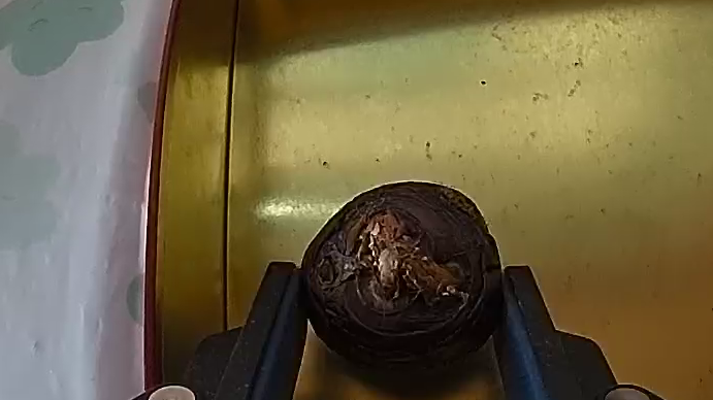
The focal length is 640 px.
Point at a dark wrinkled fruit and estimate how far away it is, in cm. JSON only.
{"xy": [401, 275], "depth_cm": 10.4}
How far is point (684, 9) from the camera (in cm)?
19.0
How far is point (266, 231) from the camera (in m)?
0.157
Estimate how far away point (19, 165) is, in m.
0.172
